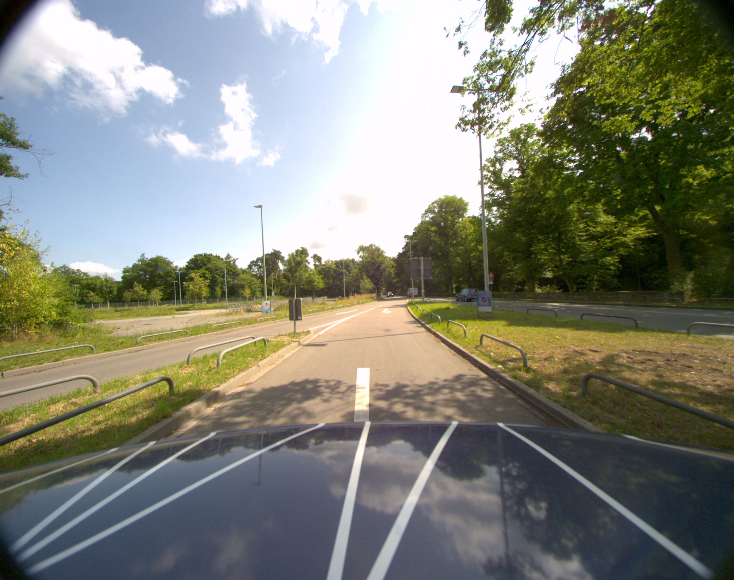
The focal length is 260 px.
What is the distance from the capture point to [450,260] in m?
52.2

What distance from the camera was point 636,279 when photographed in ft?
109

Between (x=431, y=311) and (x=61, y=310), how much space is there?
19.3m

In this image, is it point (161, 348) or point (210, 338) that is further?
point (210, 338)

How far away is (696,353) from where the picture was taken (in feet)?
16.8

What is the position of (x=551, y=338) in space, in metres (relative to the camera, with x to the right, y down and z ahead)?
(5.05, 1.25, 7.12)

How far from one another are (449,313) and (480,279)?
32685 millimetres

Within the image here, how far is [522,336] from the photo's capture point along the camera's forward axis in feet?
24.5

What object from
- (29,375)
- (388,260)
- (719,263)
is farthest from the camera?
(388,260)

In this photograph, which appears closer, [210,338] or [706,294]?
[210,338]

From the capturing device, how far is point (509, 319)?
36.1 ft

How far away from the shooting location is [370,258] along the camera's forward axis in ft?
243

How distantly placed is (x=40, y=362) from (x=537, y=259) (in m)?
35.0

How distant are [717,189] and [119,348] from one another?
29.2 metres

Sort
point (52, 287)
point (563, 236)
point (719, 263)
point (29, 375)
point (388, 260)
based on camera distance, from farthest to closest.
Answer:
1. point (388, 260)
2. point (563, 236)
3. point (719, 263)
4. point (52, 287)
5. point (29, 375)

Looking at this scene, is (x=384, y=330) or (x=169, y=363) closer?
(x=169, y=363)

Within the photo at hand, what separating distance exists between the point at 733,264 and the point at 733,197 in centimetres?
386

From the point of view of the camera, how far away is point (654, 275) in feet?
97.8

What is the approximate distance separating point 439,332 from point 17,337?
16.7m

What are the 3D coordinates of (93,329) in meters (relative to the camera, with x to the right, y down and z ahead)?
(-14.76, 1.98, 13.85)

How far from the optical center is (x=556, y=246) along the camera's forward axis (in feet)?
85.6

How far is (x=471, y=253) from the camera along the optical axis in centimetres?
4549

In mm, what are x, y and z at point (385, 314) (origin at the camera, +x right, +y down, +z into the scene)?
(1238, 1561, 18380)
